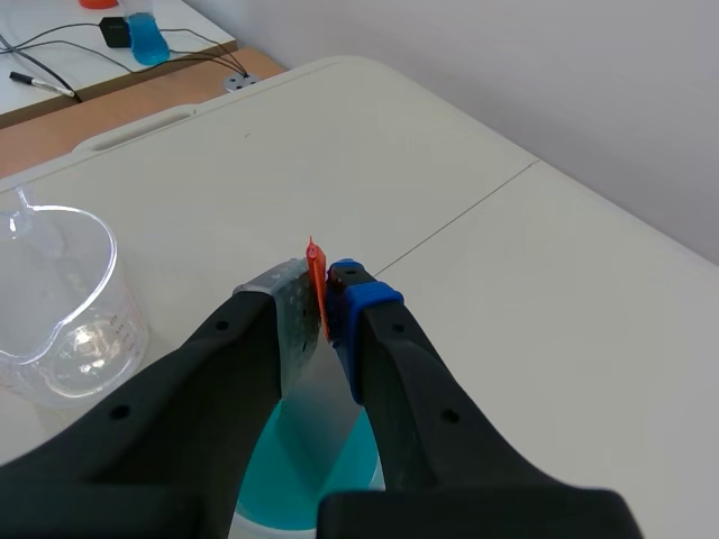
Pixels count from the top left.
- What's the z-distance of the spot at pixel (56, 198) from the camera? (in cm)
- Maybe 34.7cm.
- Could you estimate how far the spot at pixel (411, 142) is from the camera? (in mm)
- The spot at pixel (411, 142) sits about 423mm away.
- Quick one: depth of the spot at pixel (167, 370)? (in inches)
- Maybe 2.9in.
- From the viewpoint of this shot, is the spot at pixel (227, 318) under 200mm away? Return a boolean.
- true
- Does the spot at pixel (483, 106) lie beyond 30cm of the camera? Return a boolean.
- true
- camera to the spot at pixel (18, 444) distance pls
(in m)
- Somewhere near 0.240m.
